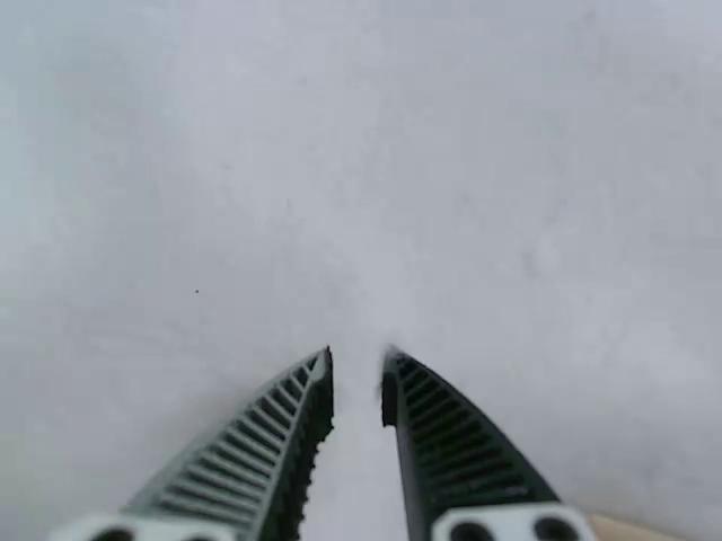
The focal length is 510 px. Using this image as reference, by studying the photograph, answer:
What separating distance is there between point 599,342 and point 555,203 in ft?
0.147

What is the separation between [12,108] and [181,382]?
11.0 cm

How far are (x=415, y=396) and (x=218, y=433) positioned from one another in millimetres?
42

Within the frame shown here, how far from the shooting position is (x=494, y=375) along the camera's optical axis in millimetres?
153

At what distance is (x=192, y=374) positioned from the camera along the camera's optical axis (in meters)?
0.154

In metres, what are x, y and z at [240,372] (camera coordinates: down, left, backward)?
(0.031, 0.036, -0.154)

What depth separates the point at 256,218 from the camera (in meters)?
0.163

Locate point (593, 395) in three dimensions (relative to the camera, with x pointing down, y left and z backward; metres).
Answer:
(0.037, -0.069, -0.151)

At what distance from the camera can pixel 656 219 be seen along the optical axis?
0.529 feet

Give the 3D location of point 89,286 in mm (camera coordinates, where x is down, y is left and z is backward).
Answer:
(5, 85, -160)

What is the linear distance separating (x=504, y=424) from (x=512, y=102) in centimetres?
10.3

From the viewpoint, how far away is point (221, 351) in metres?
0.155

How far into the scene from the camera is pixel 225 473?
0.295ft

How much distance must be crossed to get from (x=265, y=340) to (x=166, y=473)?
68 mm

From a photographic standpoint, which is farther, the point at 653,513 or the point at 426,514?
the point at 653,513

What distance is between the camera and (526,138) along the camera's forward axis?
0.545ft

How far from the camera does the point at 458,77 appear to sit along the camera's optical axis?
6.70 inches

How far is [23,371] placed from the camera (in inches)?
6.12

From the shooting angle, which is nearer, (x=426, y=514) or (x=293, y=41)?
(x=426, y=514)

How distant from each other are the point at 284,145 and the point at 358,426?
3.61 inches
